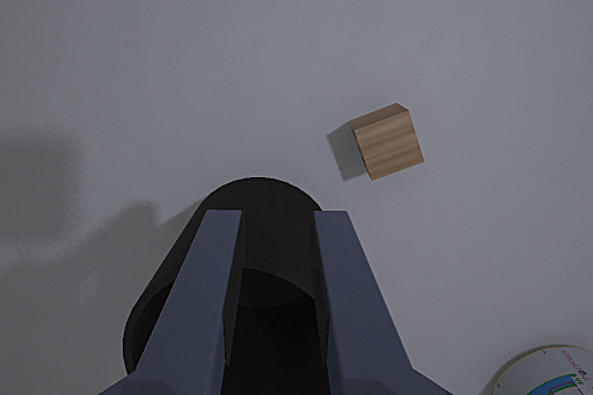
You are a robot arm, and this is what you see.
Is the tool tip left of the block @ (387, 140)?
Yes
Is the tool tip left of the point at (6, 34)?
No
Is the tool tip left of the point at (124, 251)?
No
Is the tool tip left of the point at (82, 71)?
No
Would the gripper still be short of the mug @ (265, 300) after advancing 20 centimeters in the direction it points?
No
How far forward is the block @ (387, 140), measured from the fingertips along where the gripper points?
Still 7.9 centimeters.
